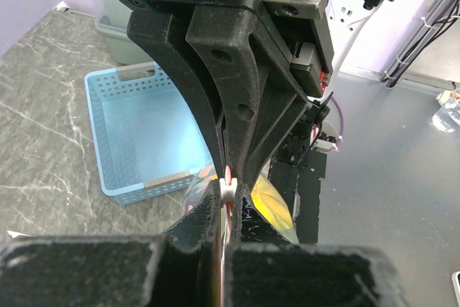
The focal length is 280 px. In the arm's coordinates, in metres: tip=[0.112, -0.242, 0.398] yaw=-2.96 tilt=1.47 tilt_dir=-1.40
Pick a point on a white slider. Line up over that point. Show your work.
White slider: pixel (229, 187)
Where the gripper would land: (212, 287)
Offset right in the image ≈ -0.002 m
Offset up in the image ≈ -0.008 m (measured in the arm's xy plane; from this camera angle, the point appears above the landing spot)
Image right, in the arm's axes = (cos(yaw), sin(yaw)) = (cos(-2.96), sin(-2.96)) = (-0.984, -0.181)
Image up, in the arm's axes = (-sin(yaw), cos(yaw)) = (0.181, -0.984)
Move = offset right × image right + offset up × image up = -0.002 × (-0.984, -0.181) + (-0.008) × (0.181, -0.984) = (0.001, 0.008) m
Goal = tip + move = (0.112, -0.242) + (0.001, 0.008) = (0.113, -0.234) m
Length of the move = √(0.001² + 0.008²) = 0.008 m
Already lined up (within 0.02 m)? 0.008 < 0.02, so yes
